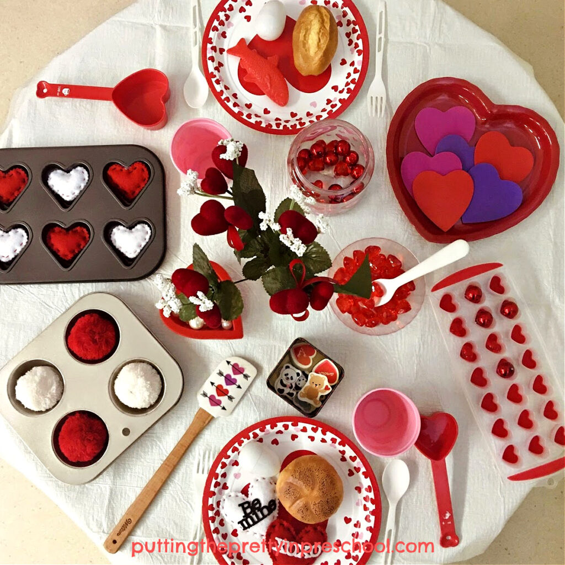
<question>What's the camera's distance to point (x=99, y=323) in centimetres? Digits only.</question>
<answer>82.0</answer>
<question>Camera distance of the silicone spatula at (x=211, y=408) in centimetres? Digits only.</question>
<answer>81.5</answer>
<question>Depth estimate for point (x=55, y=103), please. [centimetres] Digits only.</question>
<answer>86.5</answer>
